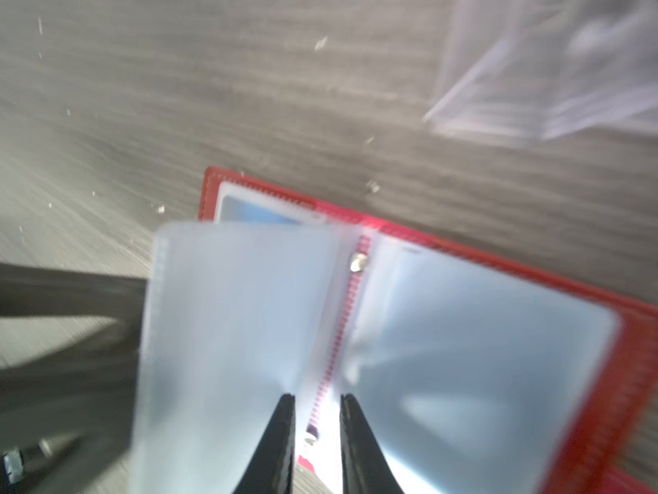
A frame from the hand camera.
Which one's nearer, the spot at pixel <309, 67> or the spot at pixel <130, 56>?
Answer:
spot at pixel <309, 67>
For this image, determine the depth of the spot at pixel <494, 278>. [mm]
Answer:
83
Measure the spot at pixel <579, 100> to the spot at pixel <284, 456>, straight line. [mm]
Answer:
113
